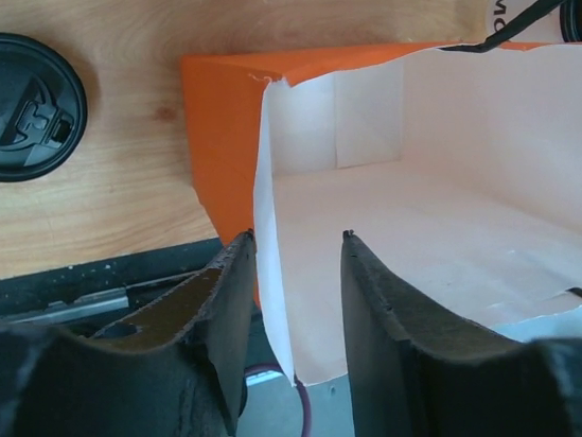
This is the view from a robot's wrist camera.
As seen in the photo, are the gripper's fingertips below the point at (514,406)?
no
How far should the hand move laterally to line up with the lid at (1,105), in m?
left: 0.193 m
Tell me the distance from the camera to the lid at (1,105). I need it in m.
0.293 m
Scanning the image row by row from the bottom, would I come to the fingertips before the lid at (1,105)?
yes
